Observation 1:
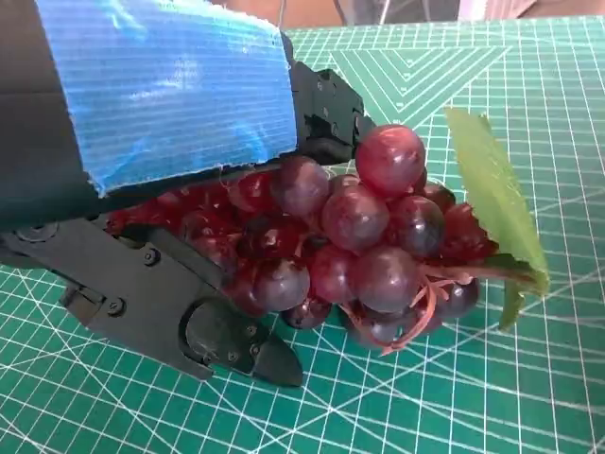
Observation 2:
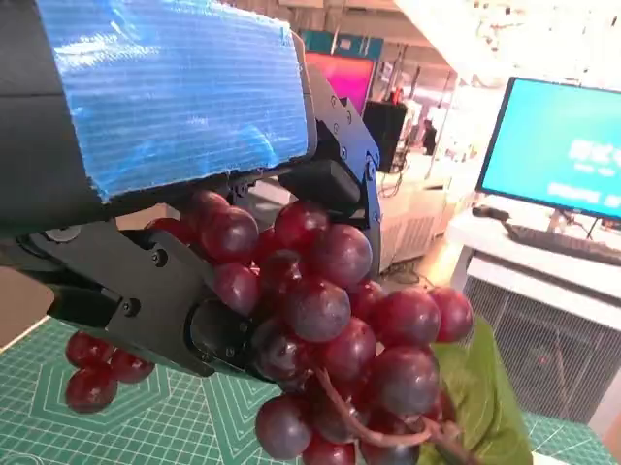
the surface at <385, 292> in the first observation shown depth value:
3.8 inches
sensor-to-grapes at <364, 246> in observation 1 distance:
4.1 inches
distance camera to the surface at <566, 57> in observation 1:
8.8 inches
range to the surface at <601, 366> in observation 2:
50.1 inches
